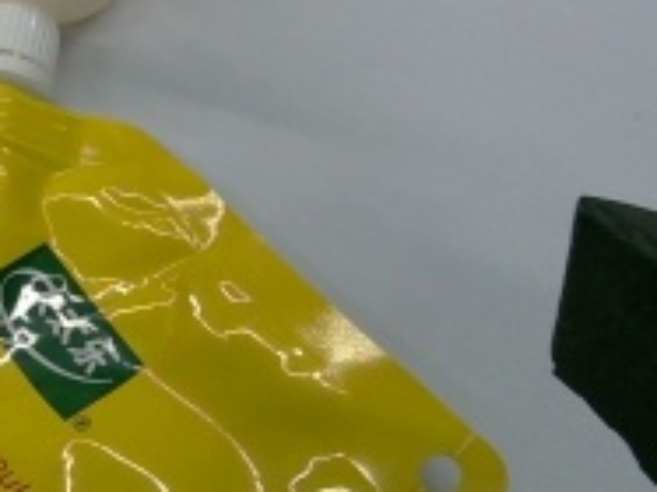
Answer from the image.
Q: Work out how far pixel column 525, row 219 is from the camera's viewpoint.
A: 19.6cm
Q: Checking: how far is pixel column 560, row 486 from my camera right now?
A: 16.3cm
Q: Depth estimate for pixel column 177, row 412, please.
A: 13.9cm
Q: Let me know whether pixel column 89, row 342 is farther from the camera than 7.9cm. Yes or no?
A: yes
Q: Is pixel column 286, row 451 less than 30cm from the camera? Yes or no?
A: yes
